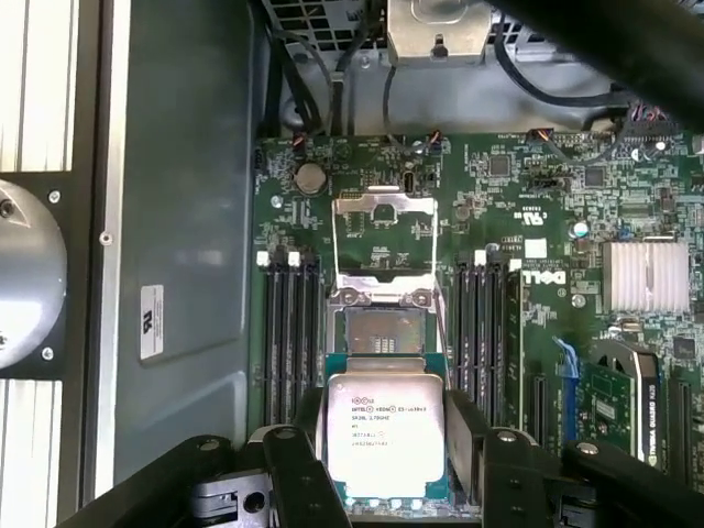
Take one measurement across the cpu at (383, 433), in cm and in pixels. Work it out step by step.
Actual size ≈ 5.0 cm
Edge pixels: (381, 355), (385, 501)
Size in the image = √((385 − 381)² + (501 − 355)²) = 146 px
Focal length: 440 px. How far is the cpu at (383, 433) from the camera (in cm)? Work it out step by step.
Distance = focal length × actual size ÷ size in the image = 440 × 5.0 ÷ 146 = 15.1 cm
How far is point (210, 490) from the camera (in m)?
0.095
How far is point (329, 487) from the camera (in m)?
0.084
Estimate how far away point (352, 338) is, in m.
0.280
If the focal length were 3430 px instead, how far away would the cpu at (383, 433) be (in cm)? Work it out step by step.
Distance = focal length × actual size ÷ size in the image = 3430 × 5.0 ÷ 146 = 117.5 cm
